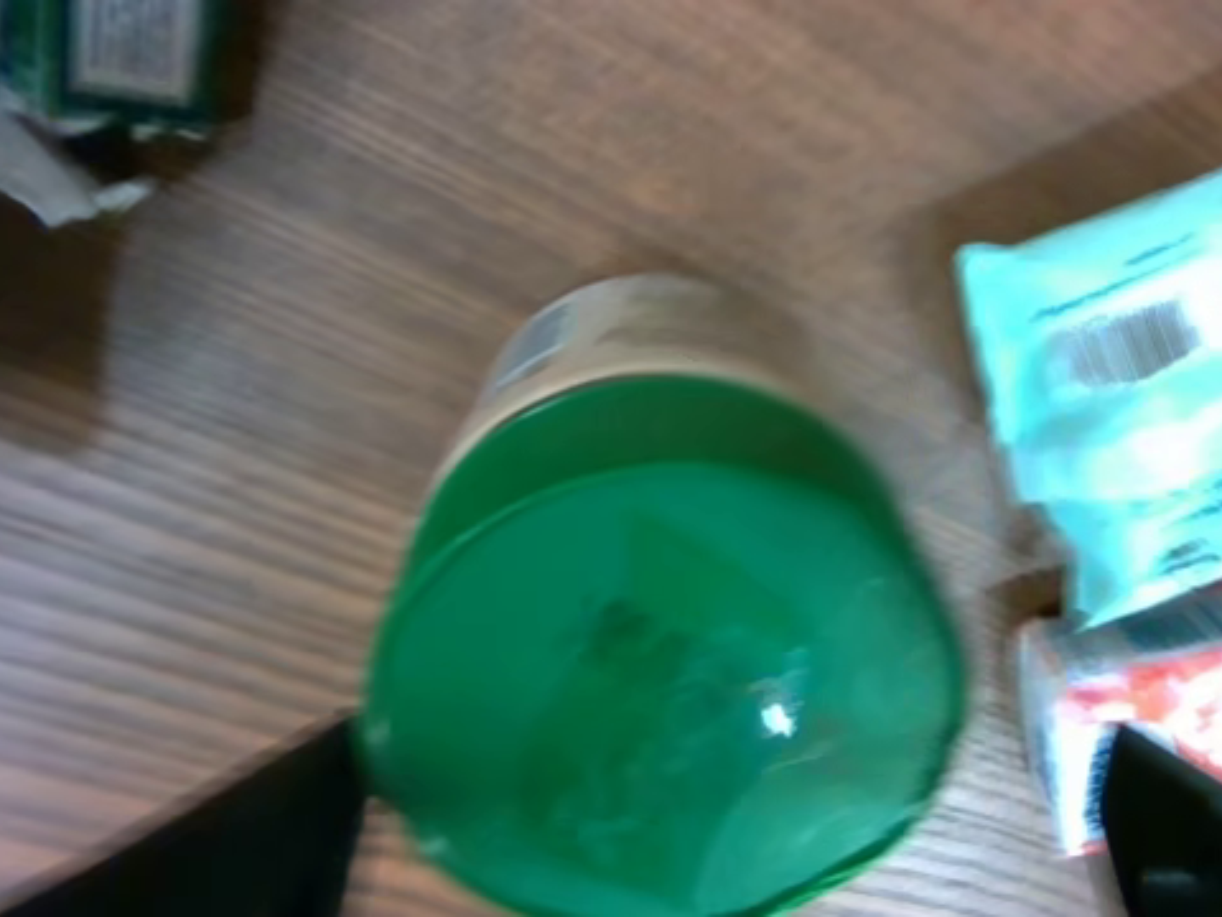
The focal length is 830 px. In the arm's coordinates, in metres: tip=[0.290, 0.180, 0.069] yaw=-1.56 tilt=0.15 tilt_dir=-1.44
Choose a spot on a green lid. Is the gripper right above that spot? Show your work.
Green lid: at (670, 691)
Where the gripper would land: (731, 759)
Error right in the picture ≈ -0.007 m
Error up in the picture ≈ 0.018 m
Picture right, in the arm's axes = (cos(yaw), sin(yaw)) = (cos(-1.56), sin(-1.56)) = (0.011, -1.000)
Picture up, in the arm's axes = (-sin(yaw), cos(yaw)) = (1.000, 0.011)
Move = error right * picture right + error up * picture up = -0.007 * (0.011, -1.000) + 0.018 * (1.000, 0.011) = (0.018, 0.007) m
Goal = tip + move = (0.290, 0.180) + (0.018, 0.007) = (0.308, 0.187) m
Length of the move = sqrt(0.018^2 + 0.007^2) = 0.019 m
Lined up (within 0.02 m)? 0.019 < 0.02, so yes
